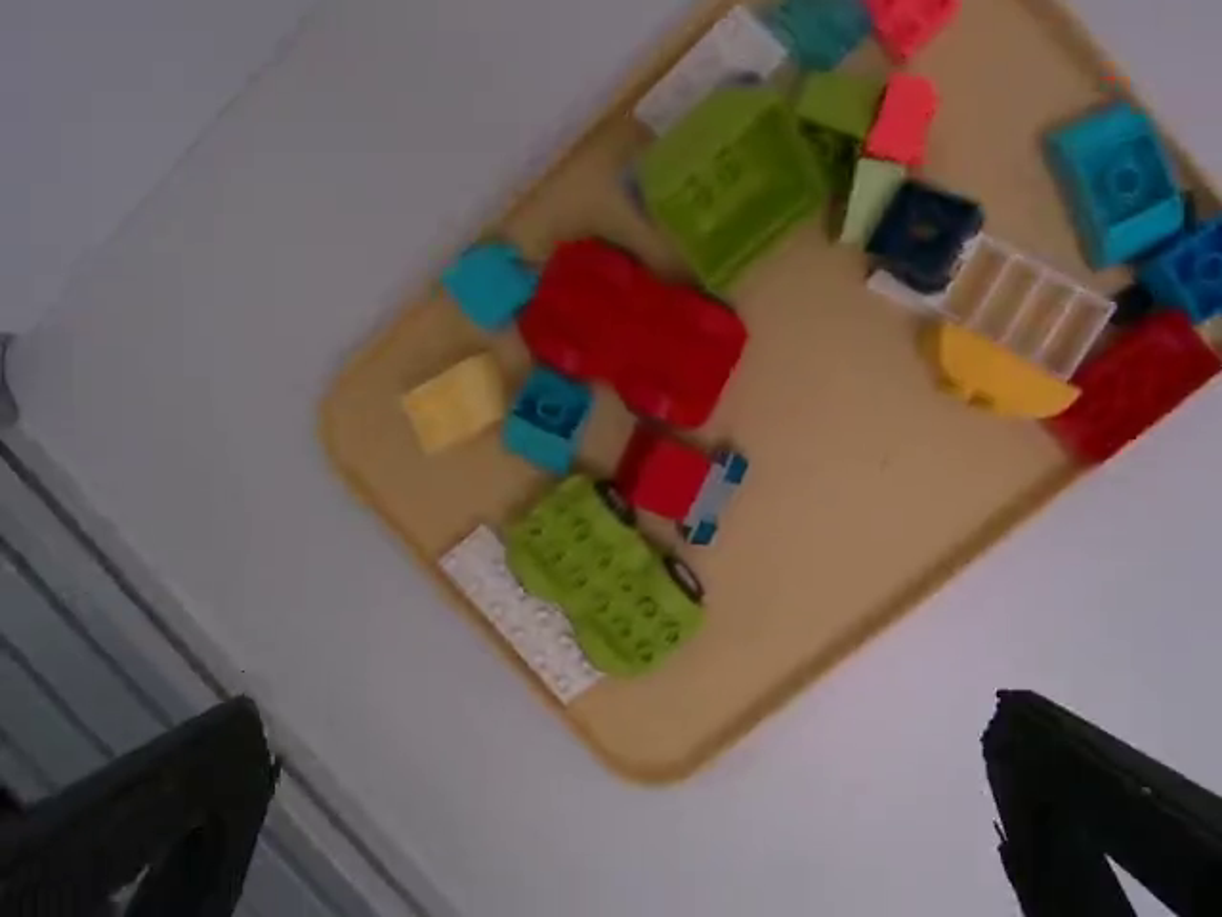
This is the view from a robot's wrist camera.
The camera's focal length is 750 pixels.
Question: Quick check: is the yellow block located at 453,404 less than 30mm wide?
1. Yes
2. No
Answer: 2

Question: The yellow block located at 453,404 is the goal: which vertical direction on screen gets the green hollow block located at 730,182 there?
1. up
2. down
Answer: 2

Question: hey, in this photo is the green hollow block located at 730,182 on the left or right side of the yellow block located at 453,404?
1. left
2. right
Answer: 2

